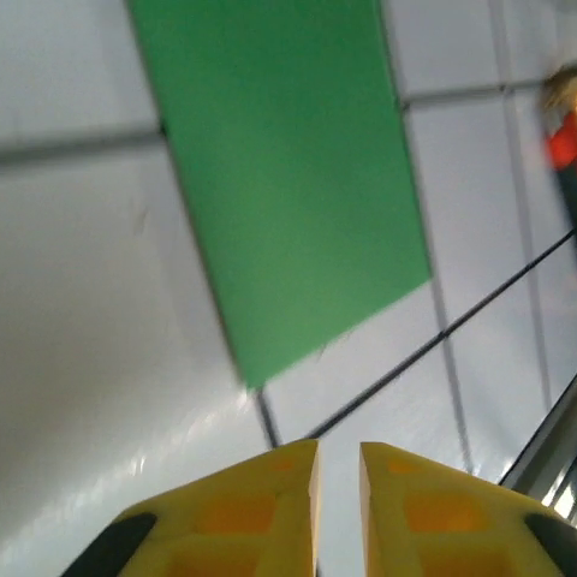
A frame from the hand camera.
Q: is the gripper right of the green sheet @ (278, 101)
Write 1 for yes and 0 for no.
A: 1
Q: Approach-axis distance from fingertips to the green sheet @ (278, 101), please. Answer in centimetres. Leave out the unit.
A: 8.7
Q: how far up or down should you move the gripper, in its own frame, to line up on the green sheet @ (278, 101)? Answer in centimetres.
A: up 6.0
